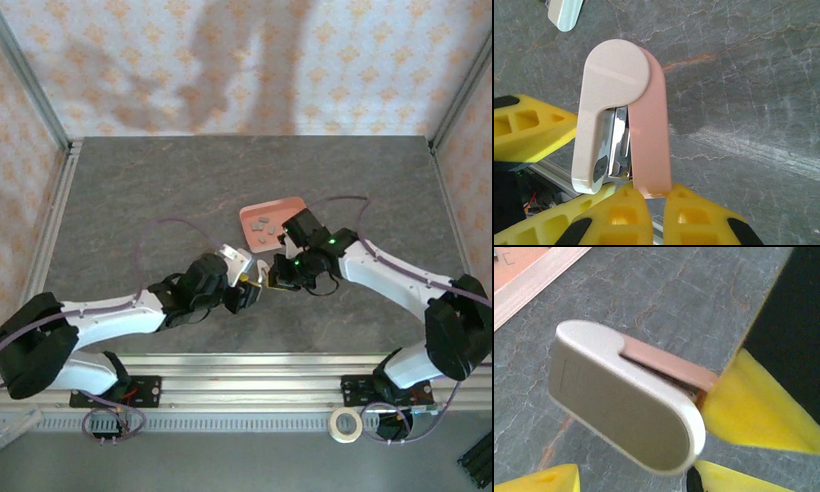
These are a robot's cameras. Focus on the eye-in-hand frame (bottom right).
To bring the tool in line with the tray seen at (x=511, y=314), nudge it left.
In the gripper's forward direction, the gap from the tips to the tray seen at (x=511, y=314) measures 5.0 in.
